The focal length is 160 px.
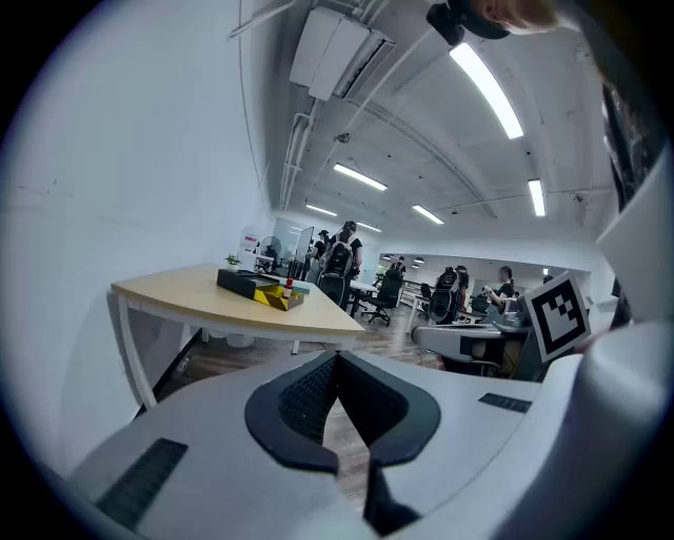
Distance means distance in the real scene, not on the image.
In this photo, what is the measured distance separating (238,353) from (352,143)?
13.959 feet

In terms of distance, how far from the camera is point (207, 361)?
98.8 cm

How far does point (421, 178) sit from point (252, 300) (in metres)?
4.634

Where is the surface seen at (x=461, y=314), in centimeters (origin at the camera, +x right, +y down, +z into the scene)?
(200.5, 74.2, 213.2)

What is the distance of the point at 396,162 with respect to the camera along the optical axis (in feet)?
10.836

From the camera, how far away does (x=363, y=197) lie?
540.4 cm

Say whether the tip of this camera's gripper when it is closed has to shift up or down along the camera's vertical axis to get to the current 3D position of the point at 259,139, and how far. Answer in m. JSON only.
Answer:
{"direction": "up", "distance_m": 1.900}

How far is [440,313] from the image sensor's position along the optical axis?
2185 mm

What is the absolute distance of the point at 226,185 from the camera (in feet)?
4.356

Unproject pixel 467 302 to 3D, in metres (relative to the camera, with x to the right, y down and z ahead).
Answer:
(2.434, 0.626, 2.473)

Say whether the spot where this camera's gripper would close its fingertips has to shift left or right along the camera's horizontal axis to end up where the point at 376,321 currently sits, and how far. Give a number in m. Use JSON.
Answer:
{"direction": "right", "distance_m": 0.858}

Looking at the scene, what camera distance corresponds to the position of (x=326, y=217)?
5.840 meters

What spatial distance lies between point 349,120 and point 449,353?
3726mm

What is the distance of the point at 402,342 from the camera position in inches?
97.00

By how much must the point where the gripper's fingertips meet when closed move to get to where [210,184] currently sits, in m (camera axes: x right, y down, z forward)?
(-1.022, -0.731, 0.870)

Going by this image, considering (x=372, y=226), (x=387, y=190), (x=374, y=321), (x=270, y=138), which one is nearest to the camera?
(x=270, y=138)

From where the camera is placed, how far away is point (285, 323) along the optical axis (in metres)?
0.520

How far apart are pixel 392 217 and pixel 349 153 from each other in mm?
3169

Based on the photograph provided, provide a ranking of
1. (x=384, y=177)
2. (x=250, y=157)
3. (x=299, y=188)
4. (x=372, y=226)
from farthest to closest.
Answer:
(x=372, y=226) > (x=299, y=188) > (x=384, y=177) > (x=250, y=157)

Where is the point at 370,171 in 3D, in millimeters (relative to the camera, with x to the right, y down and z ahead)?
(899, -2676, 3922)

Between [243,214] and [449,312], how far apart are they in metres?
3.585

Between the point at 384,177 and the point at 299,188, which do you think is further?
the point at 299,188

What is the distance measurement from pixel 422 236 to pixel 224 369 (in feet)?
20.014

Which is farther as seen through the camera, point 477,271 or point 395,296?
point 477,271

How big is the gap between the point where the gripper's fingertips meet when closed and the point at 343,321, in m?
0.618

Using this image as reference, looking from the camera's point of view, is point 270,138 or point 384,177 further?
point 384,177

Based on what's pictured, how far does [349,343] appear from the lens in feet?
2.074
